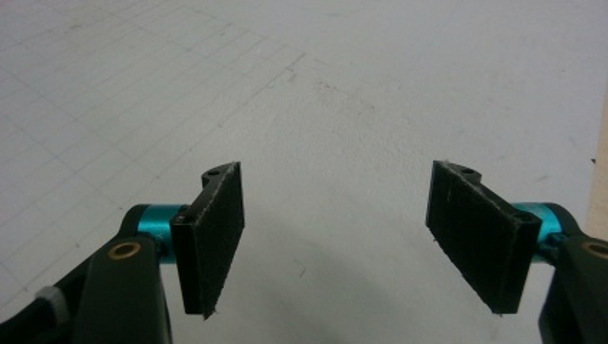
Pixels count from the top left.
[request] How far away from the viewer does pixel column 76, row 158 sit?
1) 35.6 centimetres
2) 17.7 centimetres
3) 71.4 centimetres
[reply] 2)
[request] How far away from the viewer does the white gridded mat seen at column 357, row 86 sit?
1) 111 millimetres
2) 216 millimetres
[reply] 2)
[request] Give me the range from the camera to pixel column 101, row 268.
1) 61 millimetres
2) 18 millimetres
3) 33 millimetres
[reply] 1)
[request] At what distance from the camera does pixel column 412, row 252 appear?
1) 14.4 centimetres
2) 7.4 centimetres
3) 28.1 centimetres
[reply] 1)
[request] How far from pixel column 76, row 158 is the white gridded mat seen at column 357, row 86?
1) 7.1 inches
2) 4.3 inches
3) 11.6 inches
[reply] 1)
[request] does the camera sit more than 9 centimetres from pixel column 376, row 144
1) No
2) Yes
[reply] 2)
